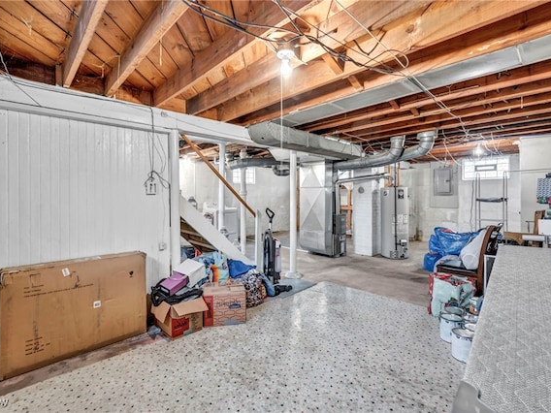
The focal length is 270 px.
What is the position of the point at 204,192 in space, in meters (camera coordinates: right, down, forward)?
(-2.15, -0.42, 8.11)

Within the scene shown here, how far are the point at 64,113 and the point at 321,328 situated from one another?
310cm

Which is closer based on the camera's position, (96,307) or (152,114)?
(96,307)

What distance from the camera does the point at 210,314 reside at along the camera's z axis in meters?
2.74

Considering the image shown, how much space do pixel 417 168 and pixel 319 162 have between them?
4.08 meters

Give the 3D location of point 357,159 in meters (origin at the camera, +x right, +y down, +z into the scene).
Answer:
(1.65, -0.96, 5.63)

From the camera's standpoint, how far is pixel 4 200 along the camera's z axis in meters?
2.11

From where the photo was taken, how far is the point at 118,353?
225 centimetres

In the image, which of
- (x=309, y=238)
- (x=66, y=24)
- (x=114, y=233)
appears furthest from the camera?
(x=309, y=238)

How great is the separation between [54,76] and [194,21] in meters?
1.56

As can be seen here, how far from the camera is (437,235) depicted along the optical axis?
4.98 metres

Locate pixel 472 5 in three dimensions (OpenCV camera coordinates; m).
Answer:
(1.18, -1.21, 1.69)

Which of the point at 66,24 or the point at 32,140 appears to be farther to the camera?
the point at 32,140

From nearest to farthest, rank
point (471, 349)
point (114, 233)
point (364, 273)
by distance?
1. point (471, 349)
2. point (114, 233)
3. point (364, 273)

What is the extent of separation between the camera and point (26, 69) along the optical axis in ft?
7.58

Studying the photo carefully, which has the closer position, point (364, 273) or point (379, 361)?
point (379, 361)

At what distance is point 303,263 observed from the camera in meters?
5.54

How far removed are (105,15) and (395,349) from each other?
3338mm

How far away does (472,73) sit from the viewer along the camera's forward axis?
235 centimetres

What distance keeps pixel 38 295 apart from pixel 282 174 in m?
5.92

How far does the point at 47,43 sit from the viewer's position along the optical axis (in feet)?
6.73

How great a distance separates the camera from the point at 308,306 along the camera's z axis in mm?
3286

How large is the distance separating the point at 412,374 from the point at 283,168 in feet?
18.9
